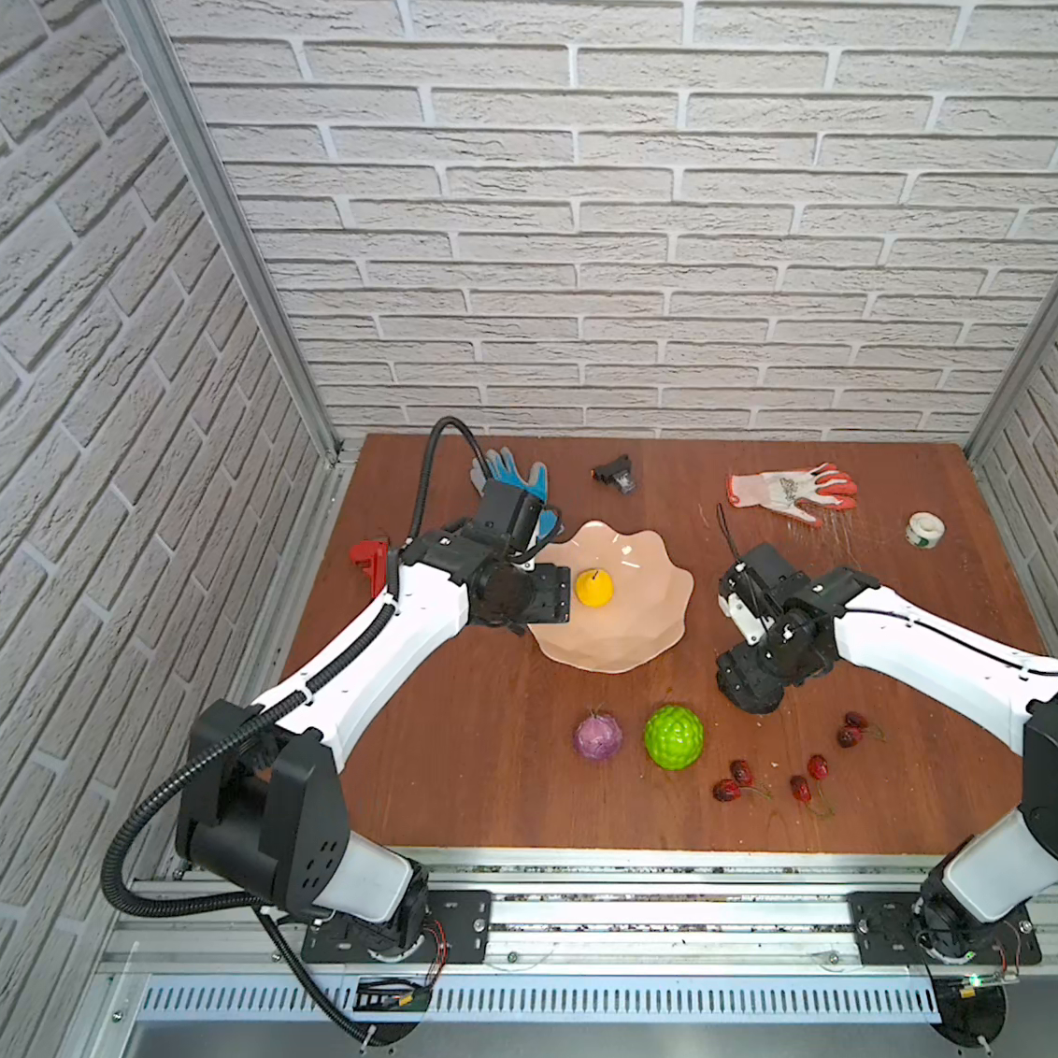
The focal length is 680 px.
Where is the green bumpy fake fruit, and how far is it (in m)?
(674, 736), 0.832 m
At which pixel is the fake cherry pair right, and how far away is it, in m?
(853, 724), 0.896 m
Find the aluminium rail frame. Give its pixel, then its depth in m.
(566, 958), 0.743 m
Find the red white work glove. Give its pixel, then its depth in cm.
(785, 493), 117.9 cm
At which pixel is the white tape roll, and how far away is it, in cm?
(923, 528), 111.0 cm
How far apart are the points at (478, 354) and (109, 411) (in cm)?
53.7
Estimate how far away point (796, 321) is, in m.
1.099
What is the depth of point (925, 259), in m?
1.012
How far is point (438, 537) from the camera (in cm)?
61.3
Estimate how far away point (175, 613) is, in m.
0.837
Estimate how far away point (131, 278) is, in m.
0.760
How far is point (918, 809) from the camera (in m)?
0.851
